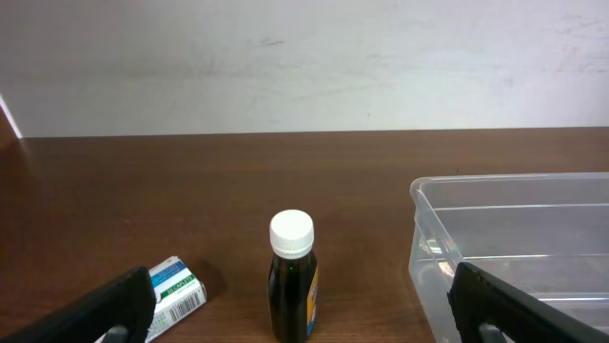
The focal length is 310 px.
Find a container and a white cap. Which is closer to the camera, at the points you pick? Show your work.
Container: pixel (520, 224), depth ~ 30.9 cm
White cap: pixel (290, 222), depth ~ 21.5 cm
Depths: 21.5 < 30.9
Answer: white cap
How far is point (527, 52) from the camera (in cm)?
56.5
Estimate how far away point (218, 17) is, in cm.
52.9
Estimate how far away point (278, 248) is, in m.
0.209
